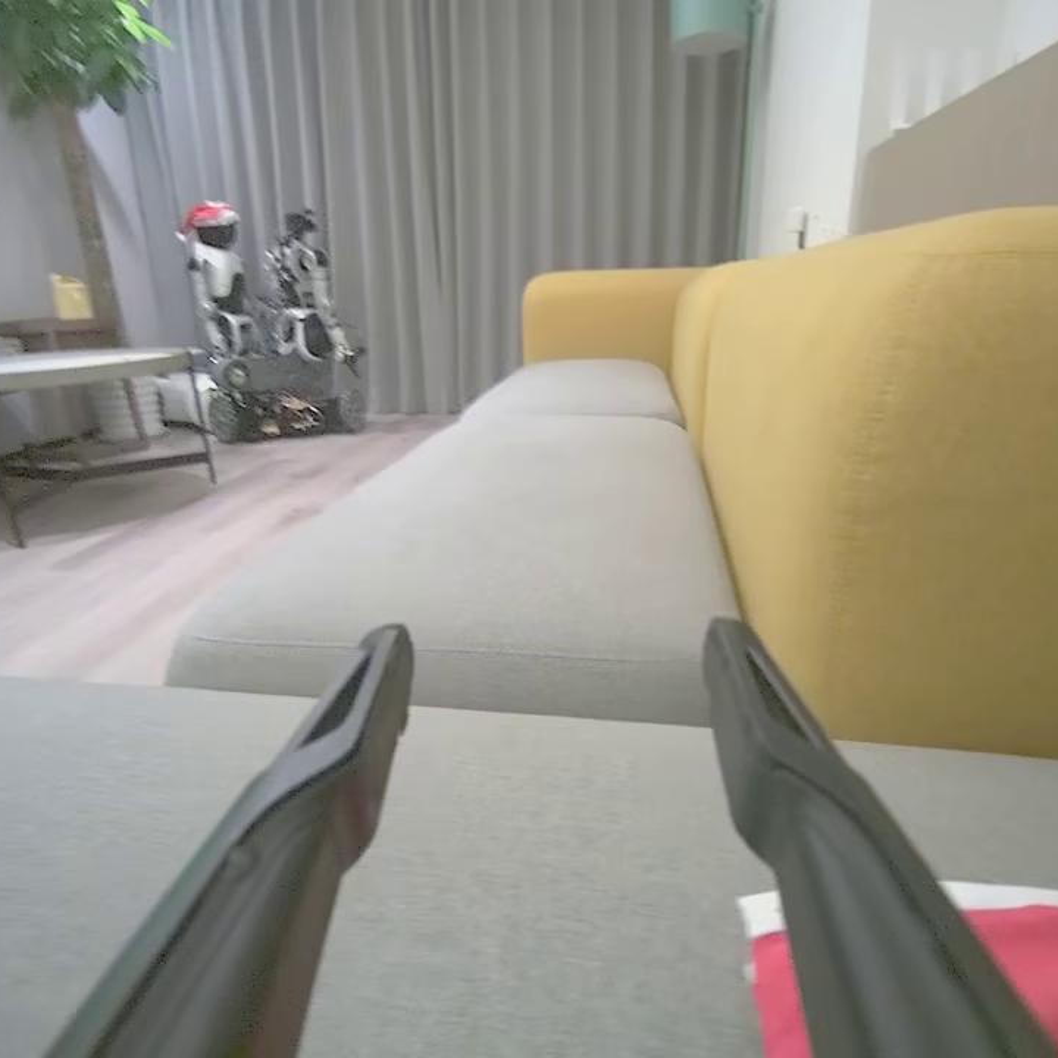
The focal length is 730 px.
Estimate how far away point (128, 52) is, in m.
2.75
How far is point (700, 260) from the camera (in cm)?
342.3
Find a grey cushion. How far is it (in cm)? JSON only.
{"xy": [523, 541], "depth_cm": 79.1}
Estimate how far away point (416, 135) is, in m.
3.37
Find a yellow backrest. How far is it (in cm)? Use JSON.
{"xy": [999, 423], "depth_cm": 45.4}
